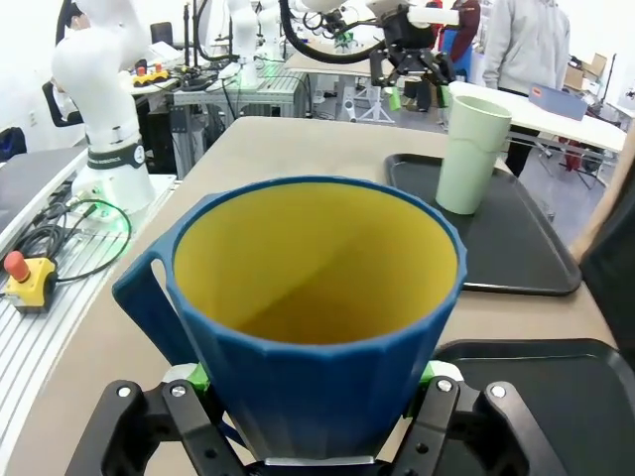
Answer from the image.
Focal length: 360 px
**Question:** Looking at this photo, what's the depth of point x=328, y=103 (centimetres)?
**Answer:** 376.5 centimetres

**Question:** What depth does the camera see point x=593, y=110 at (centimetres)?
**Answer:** 275.3 centimetres

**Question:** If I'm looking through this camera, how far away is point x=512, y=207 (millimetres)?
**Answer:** 529 millimetres

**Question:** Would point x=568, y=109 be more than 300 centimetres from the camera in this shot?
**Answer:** no

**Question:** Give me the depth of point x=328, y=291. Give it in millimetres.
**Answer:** 136 millimetres

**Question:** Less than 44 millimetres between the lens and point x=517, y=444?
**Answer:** no

